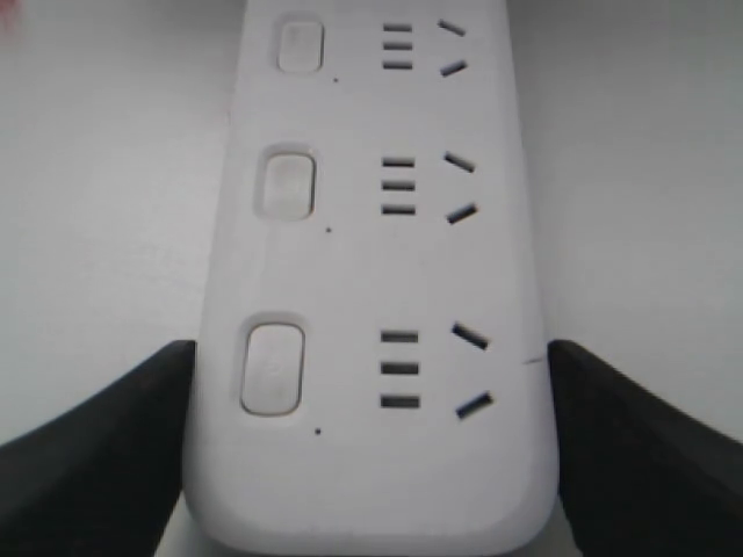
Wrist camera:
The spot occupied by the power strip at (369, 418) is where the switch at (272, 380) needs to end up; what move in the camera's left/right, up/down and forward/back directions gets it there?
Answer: 1.9 cm to the right, 0.6 cm down, 0.3 cm back
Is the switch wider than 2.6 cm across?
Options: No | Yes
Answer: No
